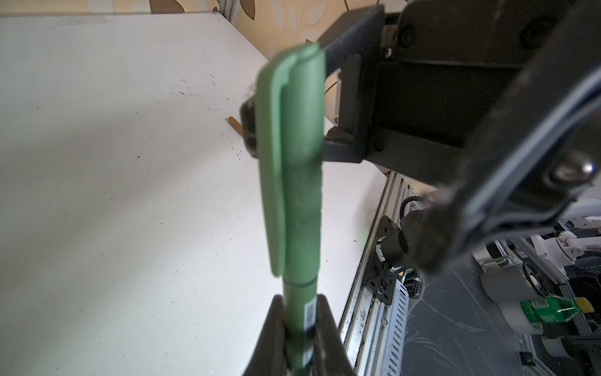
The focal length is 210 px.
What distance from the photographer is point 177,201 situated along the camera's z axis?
0.319 m

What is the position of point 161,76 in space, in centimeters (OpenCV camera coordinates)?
(-27.6, -20.5, 41.7)

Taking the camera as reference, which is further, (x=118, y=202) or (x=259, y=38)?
(x=259, y=38)

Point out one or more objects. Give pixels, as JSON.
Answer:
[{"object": "green pen", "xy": [298, 293]}]

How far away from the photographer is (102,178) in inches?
11.24

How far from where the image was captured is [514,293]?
0.557 metres

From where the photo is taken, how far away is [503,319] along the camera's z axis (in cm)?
58.7

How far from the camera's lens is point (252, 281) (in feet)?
1.038

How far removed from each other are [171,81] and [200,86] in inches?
2.12

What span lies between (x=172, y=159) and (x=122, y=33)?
0.295 meters

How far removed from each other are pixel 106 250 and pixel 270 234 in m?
0.305

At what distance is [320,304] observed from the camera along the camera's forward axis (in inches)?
3.29

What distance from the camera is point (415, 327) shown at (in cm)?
42.1

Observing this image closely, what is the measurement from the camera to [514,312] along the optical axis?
1.894 ft

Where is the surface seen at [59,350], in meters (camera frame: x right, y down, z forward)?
(-0.232, 0.147, 0.202)

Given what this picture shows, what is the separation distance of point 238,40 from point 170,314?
657 mm

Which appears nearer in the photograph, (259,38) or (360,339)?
(360,339)

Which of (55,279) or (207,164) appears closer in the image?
(55,279)
